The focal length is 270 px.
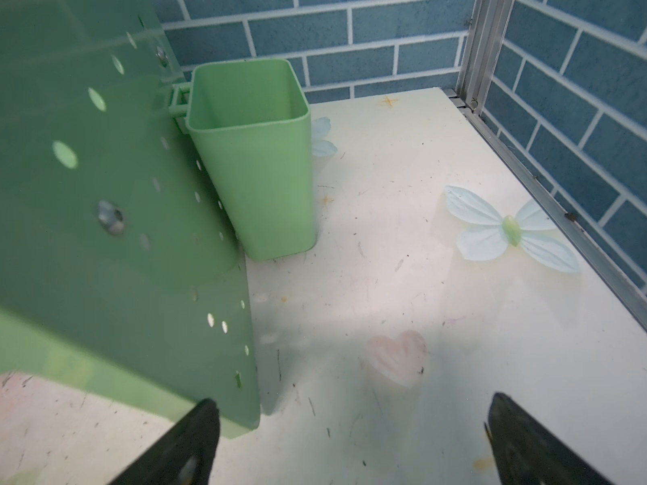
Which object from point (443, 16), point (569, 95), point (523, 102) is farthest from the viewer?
point (443, 16)

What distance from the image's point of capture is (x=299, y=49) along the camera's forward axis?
0.37 meters

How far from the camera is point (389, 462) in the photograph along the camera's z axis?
0.439 feet

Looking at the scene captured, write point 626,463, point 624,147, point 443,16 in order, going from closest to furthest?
point 626,463 → point 624,147 → point 443,16

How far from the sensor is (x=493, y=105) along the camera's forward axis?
38.4 cm

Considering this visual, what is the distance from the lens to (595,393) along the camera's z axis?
139mm

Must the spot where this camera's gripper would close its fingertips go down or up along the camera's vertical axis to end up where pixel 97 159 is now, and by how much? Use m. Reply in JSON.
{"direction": "up", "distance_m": 0.077}

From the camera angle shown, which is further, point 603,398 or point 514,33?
point 514,33

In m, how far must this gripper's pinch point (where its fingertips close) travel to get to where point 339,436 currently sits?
0.07

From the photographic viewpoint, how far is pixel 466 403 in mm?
145

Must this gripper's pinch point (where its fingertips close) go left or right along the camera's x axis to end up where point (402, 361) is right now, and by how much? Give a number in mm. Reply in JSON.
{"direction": "right", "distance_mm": 41}

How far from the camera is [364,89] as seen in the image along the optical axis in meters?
0.40

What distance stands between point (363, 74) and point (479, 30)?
0.520 ft

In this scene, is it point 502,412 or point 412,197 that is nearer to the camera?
point 502,412

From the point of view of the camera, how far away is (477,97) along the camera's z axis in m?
0.40

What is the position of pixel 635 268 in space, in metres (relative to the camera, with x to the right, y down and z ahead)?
(0.281, 0.021, 0.220)

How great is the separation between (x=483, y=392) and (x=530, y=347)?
4.5 cm

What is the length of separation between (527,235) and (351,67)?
1.014 ft

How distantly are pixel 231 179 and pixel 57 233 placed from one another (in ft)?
0.32

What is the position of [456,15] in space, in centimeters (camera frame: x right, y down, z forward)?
(17.6, -27.8, 35.6)

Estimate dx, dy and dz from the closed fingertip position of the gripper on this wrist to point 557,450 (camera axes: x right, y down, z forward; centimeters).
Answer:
(4.3, -1.2, -3.9)

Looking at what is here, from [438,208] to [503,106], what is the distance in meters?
0.24

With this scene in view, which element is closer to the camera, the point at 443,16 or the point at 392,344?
the point at 392,344

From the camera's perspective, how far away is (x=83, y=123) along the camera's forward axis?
8.9cm

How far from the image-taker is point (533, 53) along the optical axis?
0.30 metres

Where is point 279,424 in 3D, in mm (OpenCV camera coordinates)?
(-24, 95, 151)

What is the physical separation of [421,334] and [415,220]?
3.90 inches
